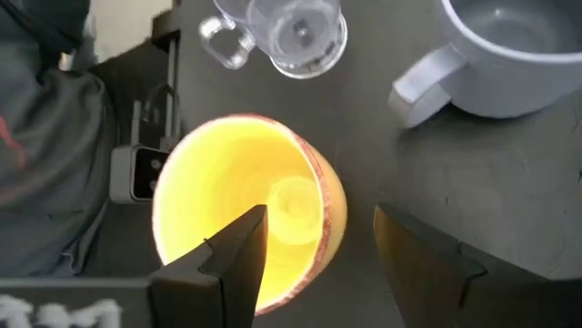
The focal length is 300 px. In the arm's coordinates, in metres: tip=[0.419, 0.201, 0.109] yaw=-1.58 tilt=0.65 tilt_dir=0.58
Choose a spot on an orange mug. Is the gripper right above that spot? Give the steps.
Orange mug: at (243, 164)
Spot straight below the gripper: (322, 214)
Gap right in the picture ~ -0.057 m
Gap up in the picture ~ 0.027 m
Picture right, in the arm's axes = (cos(yaw), sin(yaw)) = (cos(-1.58), sin(-1.58)) = (-0.009, -1.000)
Picture up, in the arm's axes = (-sin(yaw), cos(yaw)) = (1.000, -0.009)
Move = gap right * picture right + gap up * picture up = -0.057 * (-0.009, -1.000) + 0.027 * (1.000, -0.009) = (0.028, 0.057) m
Goal = tip + move = (0.419, 0.201) + (0.028, 0.057) = (0.447, 0.258) m
Length of the move = sqrt(0.028**2 + 0.057**2) = 0.064 m
Lined up (within 0.02 m)? 0.064 >= 0.02, so no
